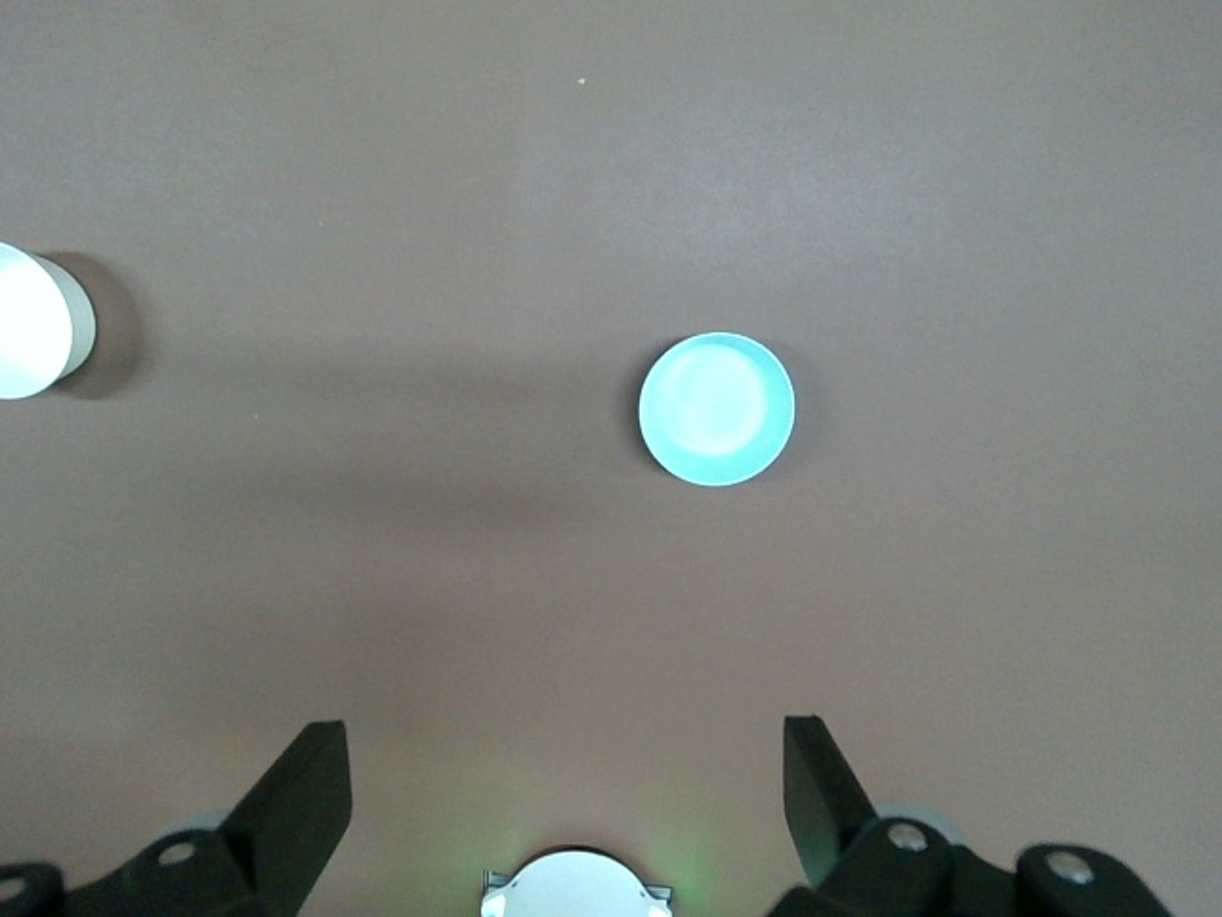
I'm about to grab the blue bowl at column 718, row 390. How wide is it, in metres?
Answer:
It measures about 0.120 metres.
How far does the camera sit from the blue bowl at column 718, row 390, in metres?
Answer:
0.600 metres or so.
